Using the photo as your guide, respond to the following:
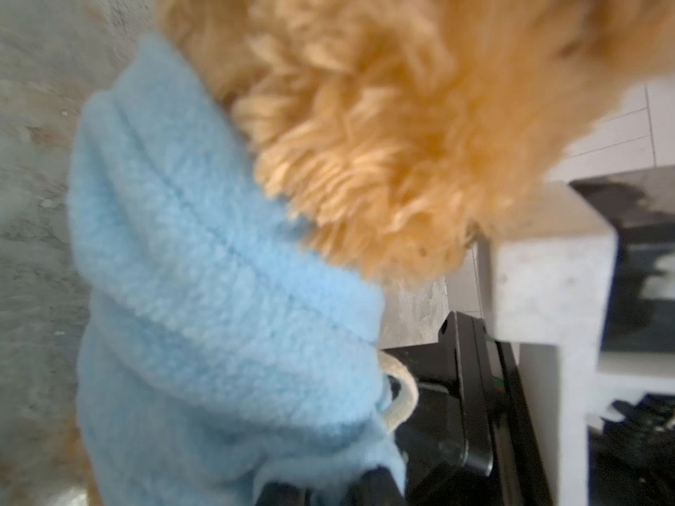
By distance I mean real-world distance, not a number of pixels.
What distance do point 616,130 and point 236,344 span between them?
2.140 ft

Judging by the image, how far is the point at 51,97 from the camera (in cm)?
11.0

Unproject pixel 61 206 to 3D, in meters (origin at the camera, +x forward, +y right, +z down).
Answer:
(0.107, -0.107, -0.017)

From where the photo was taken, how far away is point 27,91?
10.5 centimetres

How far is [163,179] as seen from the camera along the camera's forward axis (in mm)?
50

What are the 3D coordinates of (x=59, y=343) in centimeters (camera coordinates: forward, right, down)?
(10.0, -10.4, 3.1)

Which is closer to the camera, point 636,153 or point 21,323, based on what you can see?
point 21,323

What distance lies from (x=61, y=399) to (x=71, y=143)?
0.306 feet

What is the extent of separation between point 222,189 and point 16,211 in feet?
0.343

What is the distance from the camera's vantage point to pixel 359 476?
0.065m

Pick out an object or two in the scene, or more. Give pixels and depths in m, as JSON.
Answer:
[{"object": "hoodie", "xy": [209, 285], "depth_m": 0.051}]

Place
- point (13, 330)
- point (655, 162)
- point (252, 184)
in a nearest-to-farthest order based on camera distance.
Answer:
point (252, 184) < point (13, 330) < point (655, 162)

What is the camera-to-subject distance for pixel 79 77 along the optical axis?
0.390ft

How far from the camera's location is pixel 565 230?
0.171 ft

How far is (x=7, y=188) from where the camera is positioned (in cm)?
9.6

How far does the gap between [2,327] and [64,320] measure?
0.051 ft

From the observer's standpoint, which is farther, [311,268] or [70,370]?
[70,370]

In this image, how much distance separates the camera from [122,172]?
0.050 metres
